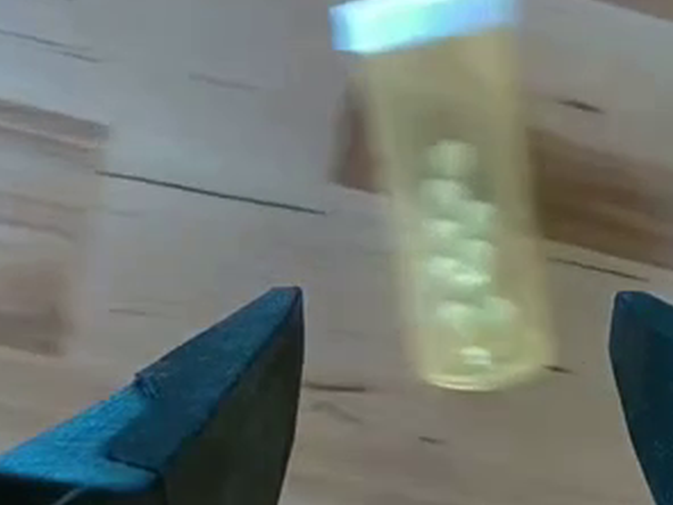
what is distance of the pale yellow medicine bottle at x=453, y=192 to the camera
Measure in mm.
=> 127 millimetres
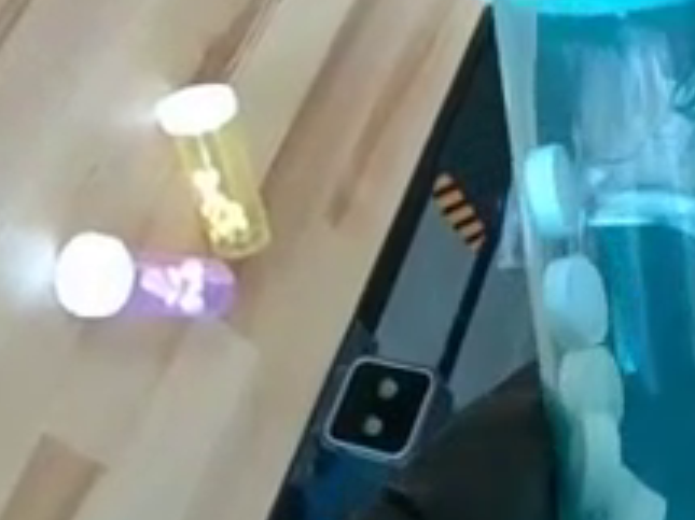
what is distance of point x=680, y=137 to the camera
Measure in mm.
=> 89 millimetres
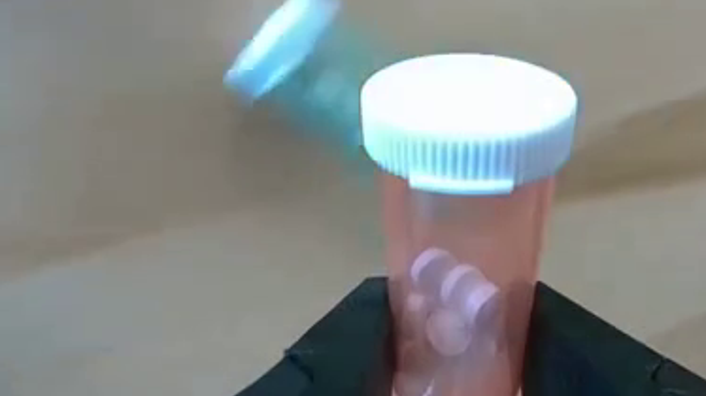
what is distance of point x=363, y=27 to the camera
Measure in mm.
=> 159 millimetres
